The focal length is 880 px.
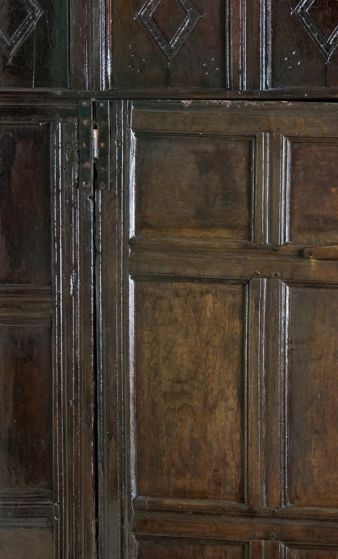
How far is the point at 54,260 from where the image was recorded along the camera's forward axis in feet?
7.93

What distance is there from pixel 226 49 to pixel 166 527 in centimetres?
129

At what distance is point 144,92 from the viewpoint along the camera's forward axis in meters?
2.36

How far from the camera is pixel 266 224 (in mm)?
2327

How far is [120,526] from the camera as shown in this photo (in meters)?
2.42

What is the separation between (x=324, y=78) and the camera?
7.58 feet

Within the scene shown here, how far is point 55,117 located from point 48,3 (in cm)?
31

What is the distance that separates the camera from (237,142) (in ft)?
7.69

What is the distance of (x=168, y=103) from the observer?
2356mm

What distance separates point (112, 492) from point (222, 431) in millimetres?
339

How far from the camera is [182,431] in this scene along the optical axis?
2395mm

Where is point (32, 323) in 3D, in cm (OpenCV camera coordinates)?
(-37, 12, 245)

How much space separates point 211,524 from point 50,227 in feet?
2.96

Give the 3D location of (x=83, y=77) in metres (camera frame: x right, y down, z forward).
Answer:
(-0.23, -0.54, 2.38)

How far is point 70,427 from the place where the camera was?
7.97ft

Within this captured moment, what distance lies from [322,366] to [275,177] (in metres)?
0.52

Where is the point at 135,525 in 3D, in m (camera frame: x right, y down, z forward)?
(-0.09, 0.66, 2.42)

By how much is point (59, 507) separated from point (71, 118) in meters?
1.04
